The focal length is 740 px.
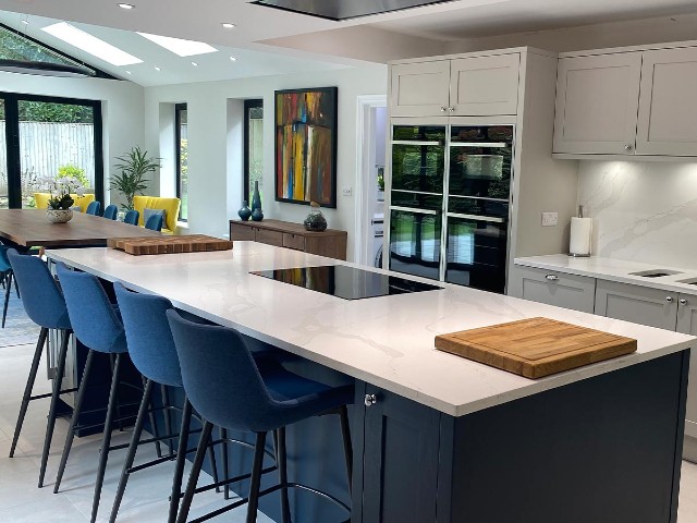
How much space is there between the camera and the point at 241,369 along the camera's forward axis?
2.21 metres

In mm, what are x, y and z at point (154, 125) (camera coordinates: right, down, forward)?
(-2885, -2012, 11008)

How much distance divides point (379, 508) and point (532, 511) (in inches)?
17.4

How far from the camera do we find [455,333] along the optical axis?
2.35 metres

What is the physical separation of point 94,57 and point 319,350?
921cm

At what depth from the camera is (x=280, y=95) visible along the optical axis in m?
8.11

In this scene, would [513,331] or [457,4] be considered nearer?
[513,331]

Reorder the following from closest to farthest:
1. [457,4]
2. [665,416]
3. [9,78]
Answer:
[665,416] < [457,4] < [9,78]

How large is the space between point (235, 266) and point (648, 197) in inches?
107

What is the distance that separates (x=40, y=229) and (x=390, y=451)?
4.07 metres

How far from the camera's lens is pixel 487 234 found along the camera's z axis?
5.01 meters

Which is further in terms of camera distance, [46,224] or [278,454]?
[46,224]

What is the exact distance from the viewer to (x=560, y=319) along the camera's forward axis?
2750 millimetres

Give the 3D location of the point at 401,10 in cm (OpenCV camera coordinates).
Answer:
(24, -112, 332)

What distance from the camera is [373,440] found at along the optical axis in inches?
83.9

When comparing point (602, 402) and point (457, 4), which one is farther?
point (457, 4)

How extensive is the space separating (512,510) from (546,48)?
4.08m

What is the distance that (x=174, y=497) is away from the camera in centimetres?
276

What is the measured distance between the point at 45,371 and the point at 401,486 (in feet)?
12.7

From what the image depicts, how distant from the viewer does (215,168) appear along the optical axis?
948 cm

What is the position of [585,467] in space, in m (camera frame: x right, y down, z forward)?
(0.73, 0.64, 2.30)

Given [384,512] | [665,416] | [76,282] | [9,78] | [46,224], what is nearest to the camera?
[384,512]

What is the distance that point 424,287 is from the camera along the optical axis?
3.39m
